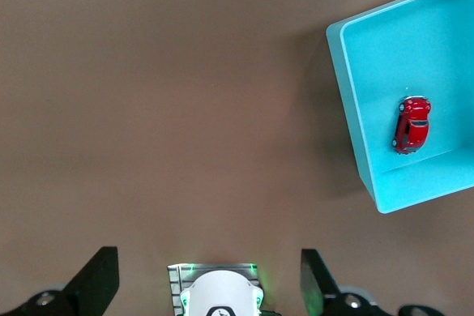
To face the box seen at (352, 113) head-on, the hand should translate 20.0 centimetres to the right and 6.7 centimetres up.
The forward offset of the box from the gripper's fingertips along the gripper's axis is 33.1 centimetres.
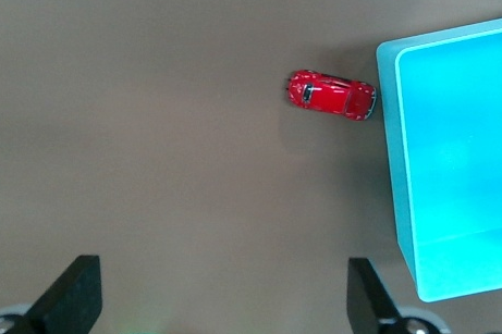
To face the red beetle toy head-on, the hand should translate 10.6 centimetres to the right and 4.1 centimetres up.
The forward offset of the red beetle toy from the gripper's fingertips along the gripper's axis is 35.0 centimetres.
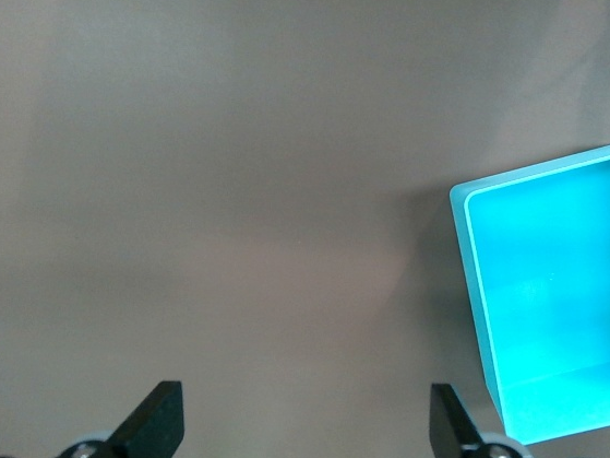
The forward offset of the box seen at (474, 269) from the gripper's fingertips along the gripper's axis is 30.2 centimetres.
